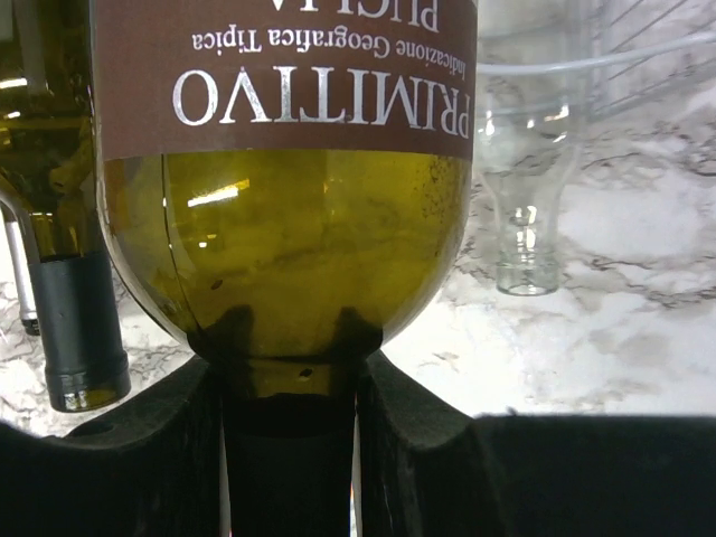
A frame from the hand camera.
1. Which is at a greater distance from the camera, the point at 398,109 or the point at 308,414? Answer in a sentence.
Given the point at 398,109 and the point at 308,414, the farther one from the lens is the point at 308,414.
2. Which is at a greater distance from the camera, the point at 124,374 or the point at 257,254? Answer in a sentence.
Given the point at 124,374 and the point at 257,254, the farther one from the lens is the point at 124,374.
3. Which is at a greater distance from the camera, the point at 703,225 or the point at 206,208? Answer in a sentence.
Given the point at 703,225 and the point at 206,208, the farther one from the lens is the point at 703,225.
4. Depth estimate for the point at 585,312, please. In centimeters, please. Answer in a sentence.
From where the picture was taken, the point at 585,312 is about 29.7cm away.
5. Please determine how far apart the point at 257,254 and the point at 585,312 are. In centimeters, please. Answer in a sentence.
The straight-line distance between the point at 257,254 and the point at 585,312 is 26.6cm.
